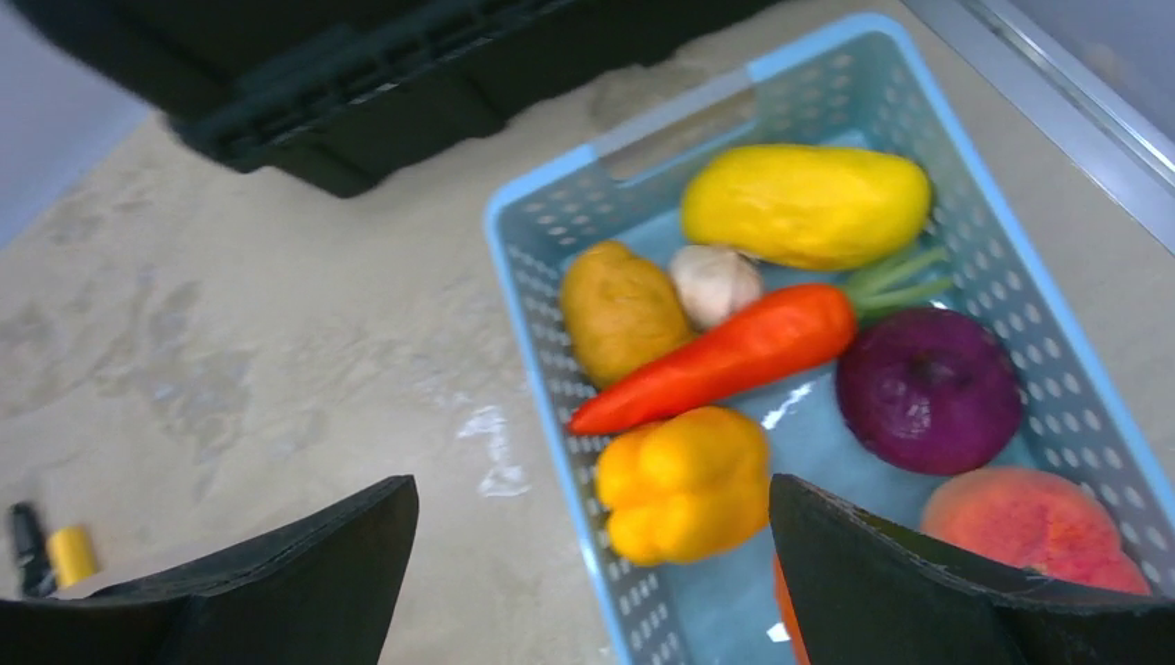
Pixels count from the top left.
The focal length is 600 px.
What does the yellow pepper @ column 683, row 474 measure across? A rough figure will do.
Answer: About 76 millimetres
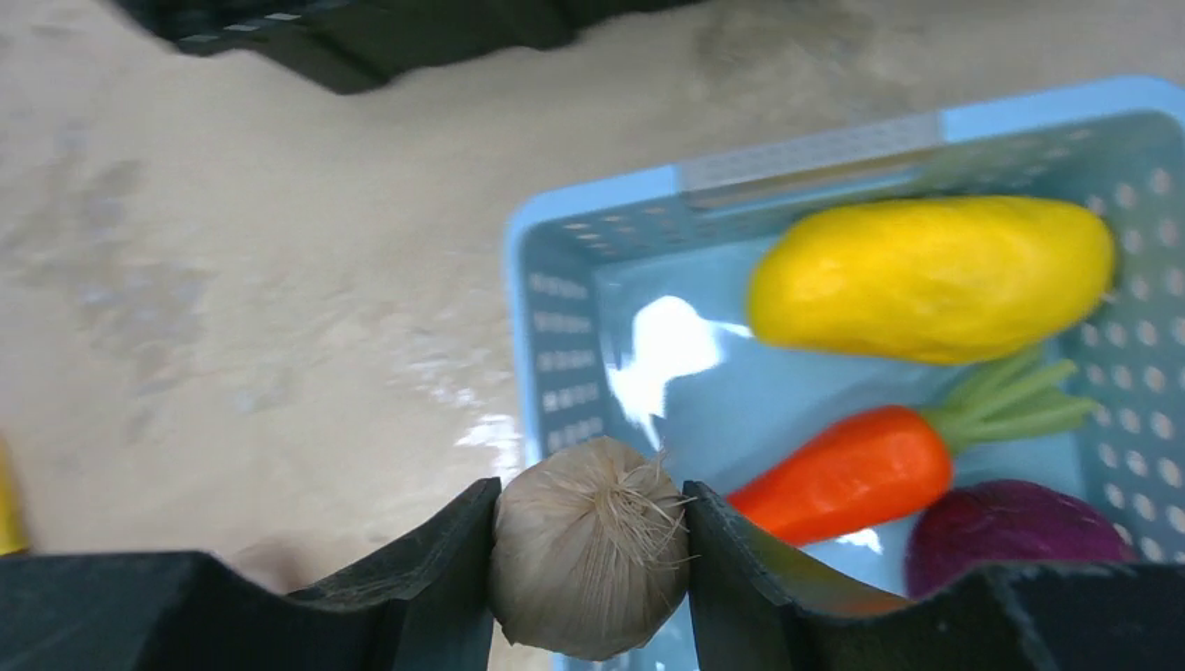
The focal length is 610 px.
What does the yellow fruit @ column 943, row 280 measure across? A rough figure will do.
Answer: About 57 millimetres
